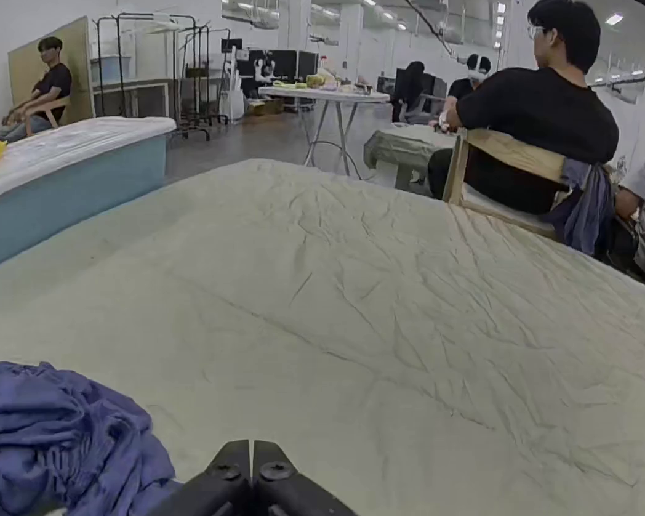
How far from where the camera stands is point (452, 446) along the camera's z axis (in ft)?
0.995

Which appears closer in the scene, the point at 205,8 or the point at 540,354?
the point at 540,354

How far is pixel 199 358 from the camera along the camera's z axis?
0.360 meters

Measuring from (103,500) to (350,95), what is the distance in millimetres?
1494

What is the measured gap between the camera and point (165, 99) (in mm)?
3593

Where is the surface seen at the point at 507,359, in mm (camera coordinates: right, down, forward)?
(256, 129, 424)

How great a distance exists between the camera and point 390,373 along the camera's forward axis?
381mm

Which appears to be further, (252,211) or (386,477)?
(252,211)

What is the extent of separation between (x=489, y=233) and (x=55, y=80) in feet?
10.375

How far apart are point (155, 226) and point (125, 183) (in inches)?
6.75

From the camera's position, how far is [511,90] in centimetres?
87.5

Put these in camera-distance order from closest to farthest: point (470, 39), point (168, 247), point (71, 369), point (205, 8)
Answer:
point (71, 369) → point (168, 247) → point (205, 8) → point (470, 39)

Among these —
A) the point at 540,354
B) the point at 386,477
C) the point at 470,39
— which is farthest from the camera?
the point at 470,39

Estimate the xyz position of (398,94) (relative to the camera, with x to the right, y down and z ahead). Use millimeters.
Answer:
(980, -1990, 3982)

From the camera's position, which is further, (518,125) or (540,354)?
(518,125)

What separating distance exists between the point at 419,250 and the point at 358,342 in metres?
0.305

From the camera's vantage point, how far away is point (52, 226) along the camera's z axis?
0.539 metres

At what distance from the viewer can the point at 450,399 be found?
357 millimetres

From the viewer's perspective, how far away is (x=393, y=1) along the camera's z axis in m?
6.016

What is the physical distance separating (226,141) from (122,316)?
147.97 inches

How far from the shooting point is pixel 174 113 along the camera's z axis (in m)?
4.138

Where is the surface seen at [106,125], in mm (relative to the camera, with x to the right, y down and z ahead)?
(-541, -362, 749)

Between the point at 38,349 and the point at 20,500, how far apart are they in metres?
0.222
